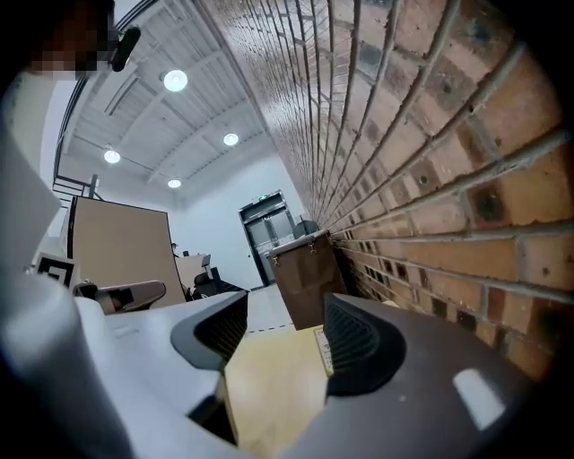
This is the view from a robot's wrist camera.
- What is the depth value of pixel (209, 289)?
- Roughly 6.1 feet.
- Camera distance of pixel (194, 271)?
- That's 10.4 feet.
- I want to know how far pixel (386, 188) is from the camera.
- Roughly 0.8 feet.
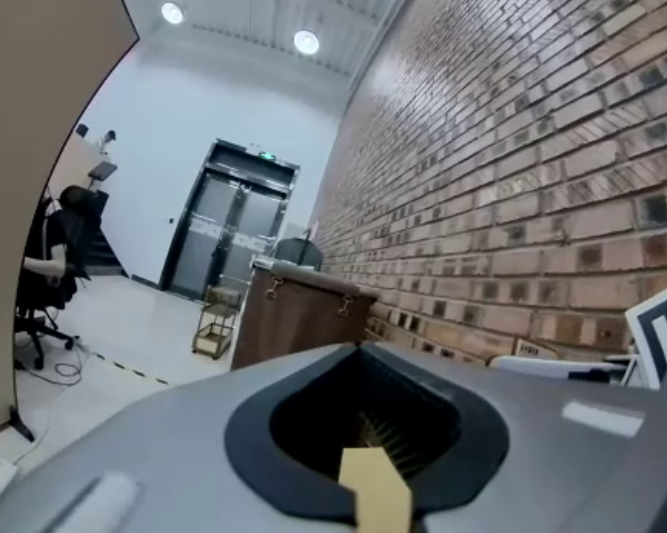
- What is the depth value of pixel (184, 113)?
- Roughly 12.9 feet.
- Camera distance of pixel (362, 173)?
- That's 5.8 feet.
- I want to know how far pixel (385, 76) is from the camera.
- Roughly 6.3 feet.
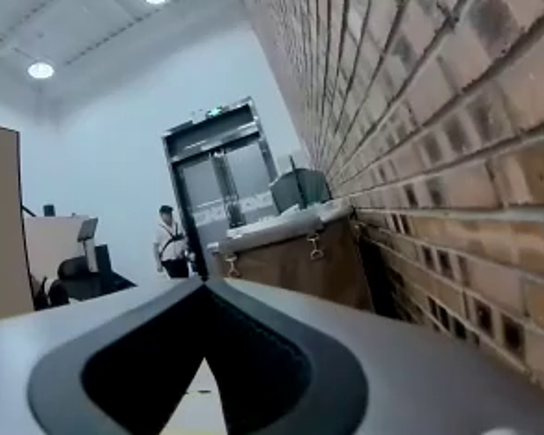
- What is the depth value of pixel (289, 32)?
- Roughly 3.4 feet.
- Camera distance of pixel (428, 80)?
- That's 1.0 feet.
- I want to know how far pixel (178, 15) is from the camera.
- Roughly 15.3 feet.
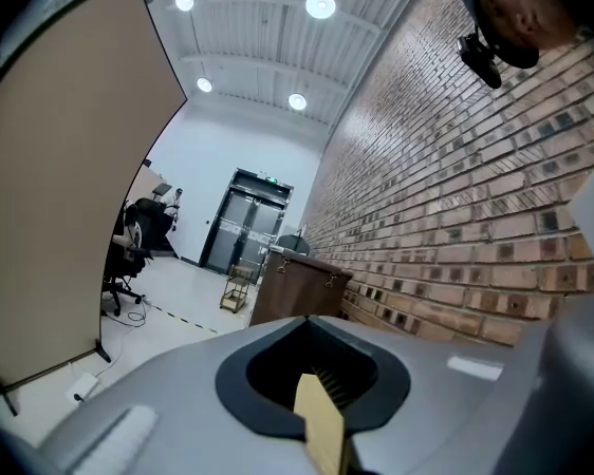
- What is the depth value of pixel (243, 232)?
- Roughly 15.4 feet.
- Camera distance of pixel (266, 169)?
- That's 15.9 feet.
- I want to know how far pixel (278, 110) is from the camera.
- Roughly 16.4 feet.
